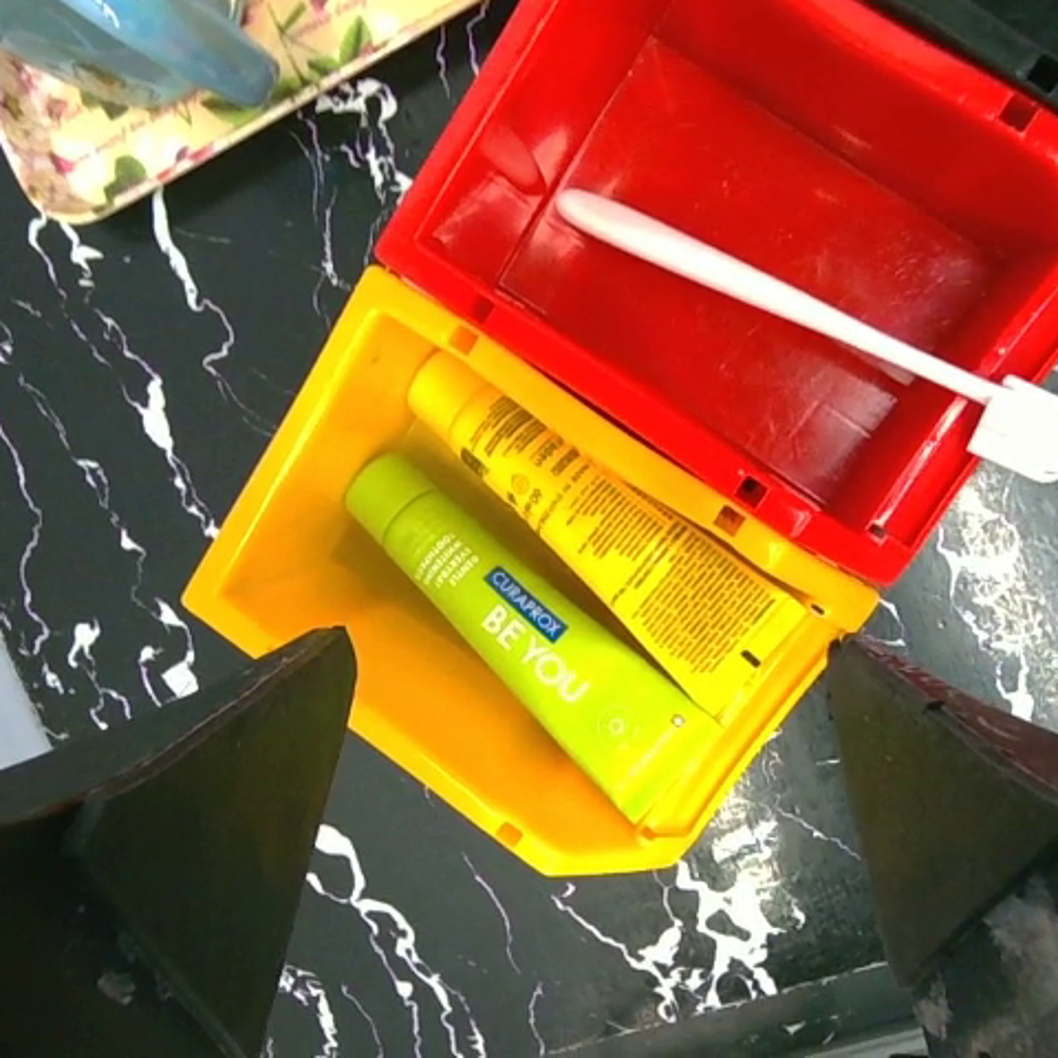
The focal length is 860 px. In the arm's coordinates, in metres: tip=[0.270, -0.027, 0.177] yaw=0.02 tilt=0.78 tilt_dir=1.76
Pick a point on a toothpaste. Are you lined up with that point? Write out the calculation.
Toothpaste: pixel (605, 552)
Spot straight below the gripper: (655, 559)
Offset right in the picture: about -0.016 m
Offset up in the picture: about 0.002 m
Picture right, in the arm's axes = (cos(yaw), sin(yaw)) = (cos(0.02), sin(0.02)) = (1.000, 0.020)
Picture up, in the arm's axes = (-sin(yaw), cos(yaw)) = (-0.020, 1.000)
Move = offset right * picture right + offset up * picture up = -0.016 * (1.000, 0.020) + 0.002 * (-0.020, 1.000) = (-0.016, 0.002) m
Goal = tip + move = (0.270, -0.027) + (-0.016, 0.002) = (0.254, -0.025) m
Length of the move = sqrt((-0.016)^2 + 0.002^2) = 0.016 m
Lined up (within 0.02 m)? 0.016 < 0.02, so yes
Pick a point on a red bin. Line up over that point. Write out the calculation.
Red bin: pixel (466, 203)
Spot straight below the gripper: (655, 559)
Offset right in the picture: about -0.054 m
Offset up in the picture: about 0.105 m
Picture right, in the arm's axes = (cos(yaw), sin(yaw)) = (cos(0.02), sin(0.02)) = (1.000, 0.020)
Picture up, in the arm's axes = (-sin(yaw), cos(yaw)) = (-0.020, 1.000)
Move = offset right * picture right + offset up * picture up = -0.054 * (1.000, 0.020) + 0.105 * (-0.020, 1.000) = (-0.056, 0.104) m
Goal = tip + move = (0.270, -0.027) + (-0.056, 0.104) = (0.214, 0.077) m
Length of the move = sqrt((-0.056)^2 + 0.104^2) = 0.118 m
Already lined up (within 0.02 m)? 0.118 >= 0.02, so no
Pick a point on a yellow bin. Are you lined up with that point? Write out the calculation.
Yellow bin: pixel (274, 596)
Spot straight below the gripper: (655, 559)
Offset right in the picture: about -0.119 m
Offset up in the picture: about -0.013 m
Picture right, in the arm's axes = (cos(yaw), sin(yaw)) = (cos(0.02), sin(0.02)) = (1.000, 0.020)
Picture up, in the arm's axes = (-sin(yaw), cos(yaw)) = (-0.020, 1.000)
Move = offset right * picture right + offset up * picture up = -0.119 * (1.000, 0.020) + (-0.013) * (-0.020, 1.000) = (-0.119, -0.015) m
Goal = tip + move = (0.270, -0.027) + (-0.119, -0.015) = (0.151, -0.042) m
Length of the move = sqrt((-0.119)^2 + (-0.015)^2) = 0.120 m
Lined up (within 0.02 m)? 0.120 >= 0.02, so no
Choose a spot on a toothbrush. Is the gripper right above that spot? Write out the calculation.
Toothbrush: pixel (792, 309)
Spot straight below the gripper: (655, 559)
Offset right in the picture: about 0.040 m
Offset up in the picture: about 0.077 m
Picture right, in the arm's axes = (cos(yaw), sin(yaw)) = (cos(0.02), sin(0.02)) = (1.000, 0.020)
Picture up, in the arm's axes = (-sin(yaw), cos(yaw)) = (-0.020, 1.000)
Move = offset right * picture right + offset up * picture up = 0.040 * (1.000, 0.020) + 0.077 * (-0.020, 1.000) = (0.038, 0.078) m
Goal = tip + move = (0.270, -0.027) + (0.038, 0.078) = (0.308, 0.051) m
Length of the move = sqrt(0.038^2 + 0.078^2) = 0.087 m
Lined up (within 0.02 m)? 0.087 >= 0.02, so no
